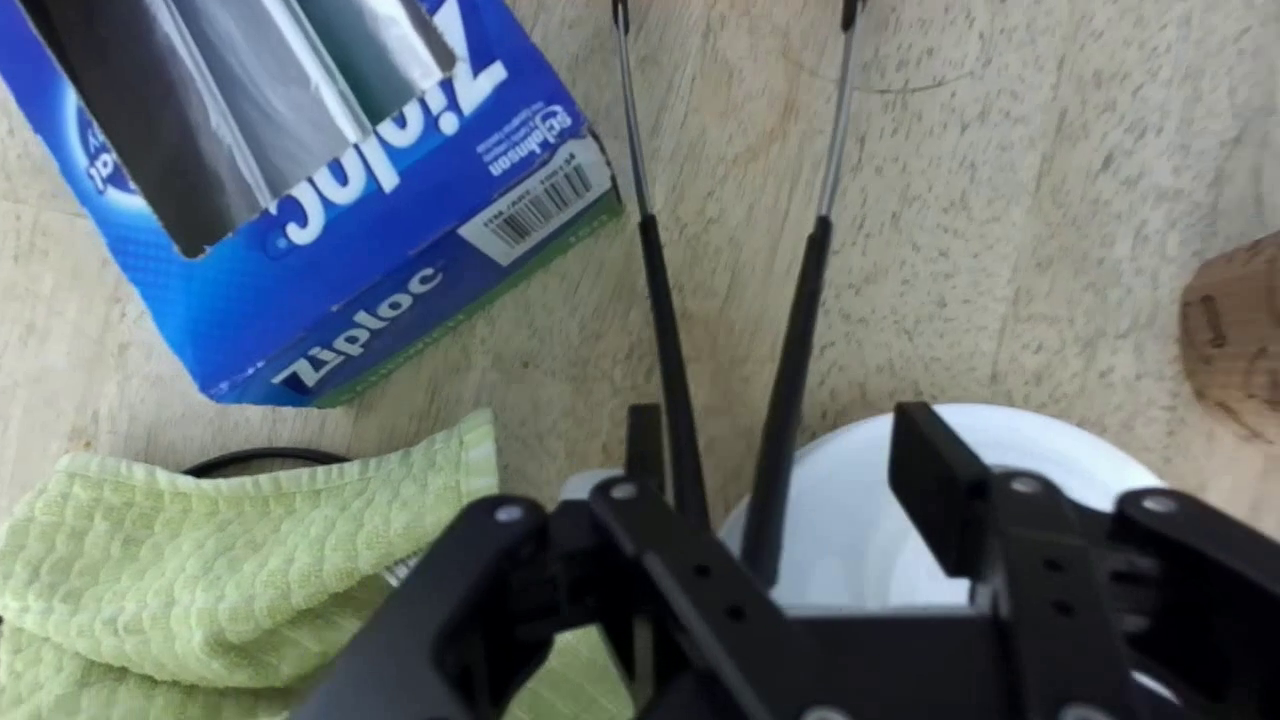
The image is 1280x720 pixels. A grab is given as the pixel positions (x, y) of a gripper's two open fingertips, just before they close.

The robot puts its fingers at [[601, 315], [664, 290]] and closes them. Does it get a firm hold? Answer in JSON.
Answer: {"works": false, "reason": "misses"}

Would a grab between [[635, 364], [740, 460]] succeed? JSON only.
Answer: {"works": false, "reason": "slips"}

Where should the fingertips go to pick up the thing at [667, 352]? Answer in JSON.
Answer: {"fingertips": [[644, 398], [710, 377]]}

